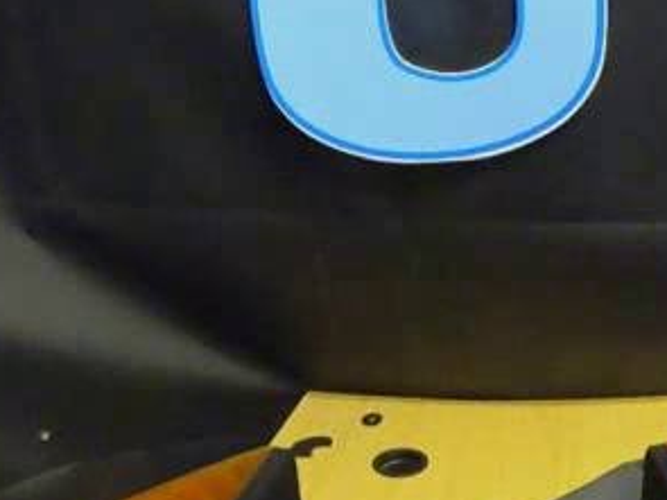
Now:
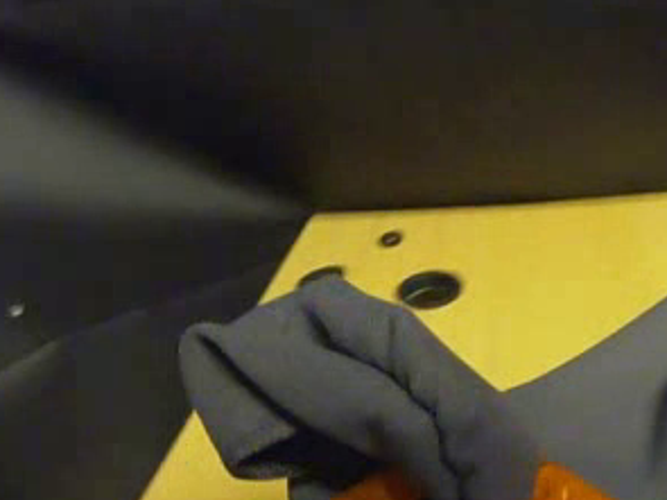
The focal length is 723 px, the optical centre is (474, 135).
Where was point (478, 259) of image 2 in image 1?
[442, 441]
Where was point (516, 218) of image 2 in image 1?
[478, 411]
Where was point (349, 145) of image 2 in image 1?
[344, 343]
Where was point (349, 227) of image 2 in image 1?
[337, 406]
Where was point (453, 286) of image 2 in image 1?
[420, 460]
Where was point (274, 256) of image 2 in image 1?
[271, 421]
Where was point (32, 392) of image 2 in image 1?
out of view
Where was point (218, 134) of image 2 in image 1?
[236, 323]
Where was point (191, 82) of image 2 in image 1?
[220, 281]
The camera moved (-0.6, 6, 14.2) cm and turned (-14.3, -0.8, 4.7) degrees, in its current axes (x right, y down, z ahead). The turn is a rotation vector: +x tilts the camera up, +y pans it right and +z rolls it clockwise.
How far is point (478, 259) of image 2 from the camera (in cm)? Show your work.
Match in image 1: (442, 441)
Lens distortion: too large to triangulate
Depth ~ 56.6 cm
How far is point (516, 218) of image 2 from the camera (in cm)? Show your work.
Match in image 1: (478, 411)
Lens distortion: too large to triangulate
Depth ~ 61.9 cm
